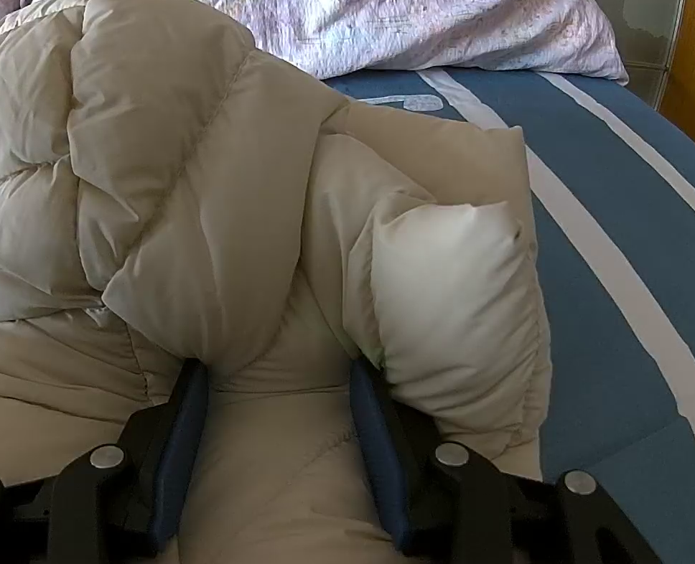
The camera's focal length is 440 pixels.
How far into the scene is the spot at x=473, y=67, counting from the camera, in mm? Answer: Approx. 350 mm.
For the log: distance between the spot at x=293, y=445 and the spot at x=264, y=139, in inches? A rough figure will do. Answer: Approx. 3 in.
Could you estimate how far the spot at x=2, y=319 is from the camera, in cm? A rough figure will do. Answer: Approx. 10 cm.
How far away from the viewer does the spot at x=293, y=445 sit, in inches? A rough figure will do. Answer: Approx. 4 in.
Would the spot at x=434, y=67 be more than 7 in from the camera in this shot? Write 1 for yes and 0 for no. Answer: 1
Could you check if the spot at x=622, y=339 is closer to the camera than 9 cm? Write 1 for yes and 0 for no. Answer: 0
